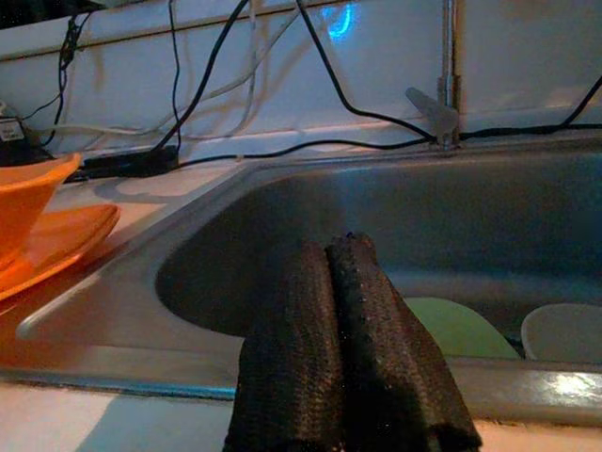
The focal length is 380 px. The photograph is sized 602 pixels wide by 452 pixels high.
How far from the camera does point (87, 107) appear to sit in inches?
24.47

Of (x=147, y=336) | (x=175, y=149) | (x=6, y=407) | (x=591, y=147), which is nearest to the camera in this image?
(x=6, y=407)

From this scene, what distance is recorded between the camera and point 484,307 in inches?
17.01

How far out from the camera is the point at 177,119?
574 mm

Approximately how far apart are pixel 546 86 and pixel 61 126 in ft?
2.429

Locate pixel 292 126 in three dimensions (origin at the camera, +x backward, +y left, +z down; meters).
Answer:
(-0.566, 0.014, -0.143)

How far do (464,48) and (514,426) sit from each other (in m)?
0.482

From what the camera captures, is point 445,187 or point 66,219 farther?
point 445,187

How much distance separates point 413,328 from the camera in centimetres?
6.6

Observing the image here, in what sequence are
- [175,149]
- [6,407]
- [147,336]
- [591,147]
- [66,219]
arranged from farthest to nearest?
[175,149], [591,147], [66,219], [147,336], [6,407]

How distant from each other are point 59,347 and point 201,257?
150 millimetres

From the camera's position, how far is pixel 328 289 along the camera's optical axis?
0.240 feet

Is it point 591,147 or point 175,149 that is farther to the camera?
point 175,149

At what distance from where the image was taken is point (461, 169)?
441 mm

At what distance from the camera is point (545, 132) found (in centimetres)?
47.8

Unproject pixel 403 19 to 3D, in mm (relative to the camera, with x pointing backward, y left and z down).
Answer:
(-472, -128, -255)

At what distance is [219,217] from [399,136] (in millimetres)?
292

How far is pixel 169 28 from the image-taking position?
0.527 metres

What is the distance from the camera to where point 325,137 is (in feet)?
1.806

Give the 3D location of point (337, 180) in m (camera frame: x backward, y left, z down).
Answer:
(-0.473, -0.045, -0.052)

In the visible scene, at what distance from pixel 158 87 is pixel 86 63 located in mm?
132

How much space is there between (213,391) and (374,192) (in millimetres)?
376

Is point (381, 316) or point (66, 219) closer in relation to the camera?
point (381, 316)
